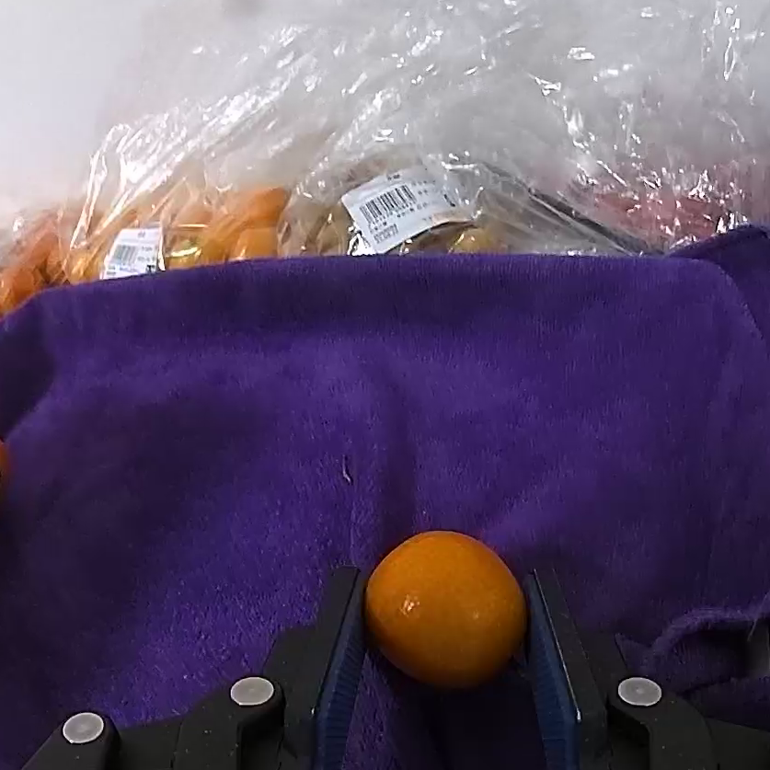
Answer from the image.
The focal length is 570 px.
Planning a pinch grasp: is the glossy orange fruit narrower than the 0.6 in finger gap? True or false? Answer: False.
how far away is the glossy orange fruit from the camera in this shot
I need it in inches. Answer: 4.1
